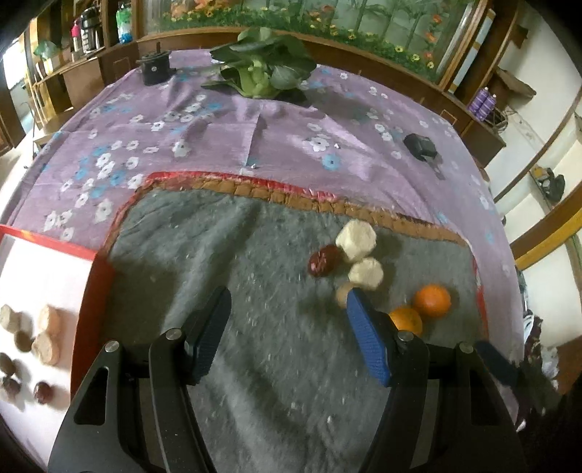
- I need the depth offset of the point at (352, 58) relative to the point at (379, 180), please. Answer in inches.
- 24.0 inches
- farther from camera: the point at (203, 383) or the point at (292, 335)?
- The point at (292, 335)
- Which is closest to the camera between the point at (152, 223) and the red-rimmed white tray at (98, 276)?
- The red-rimmed white tray at (98, 276)
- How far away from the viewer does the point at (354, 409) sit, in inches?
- 4.9 inches
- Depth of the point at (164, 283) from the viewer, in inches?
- 5.8 inches
